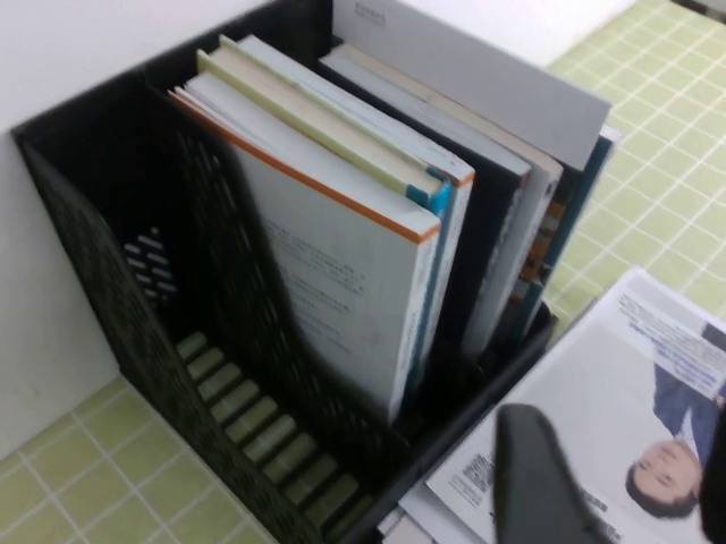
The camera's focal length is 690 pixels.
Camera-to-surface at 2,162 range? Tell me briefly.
The depth of the surface at 2,162 is 40.5 cm.
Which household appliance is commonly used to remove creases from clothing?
An iron
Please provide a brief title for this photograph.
Books in a Black File Holder
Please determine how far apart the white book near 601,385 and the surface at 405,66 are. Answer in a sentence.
distance from the white book near 601,385 to the surface at 405,66 is roughly 29.6 cm
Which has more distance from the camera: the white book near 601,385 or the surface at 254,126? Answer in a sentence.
Between the surface at 254,126 and the white book near 601,385, the more distant from the lens is the white book near 601,385.
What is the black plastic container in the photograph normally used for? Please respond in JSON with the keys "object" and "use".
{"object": "black plastic file holder", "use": "keeping books, magazines and documents upright and organized"}
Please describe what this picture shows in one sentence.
A black plastic file holder containing several upright books stands against a white surface on a green surface with a pale grid pattern, beside printed material showing a person in a dark suit.
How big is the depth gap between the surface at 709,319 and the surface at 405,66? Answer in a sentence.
Along the optical axis, the surface at 709,319 is offset behind the surface at 405,66 by 13.7 cm.
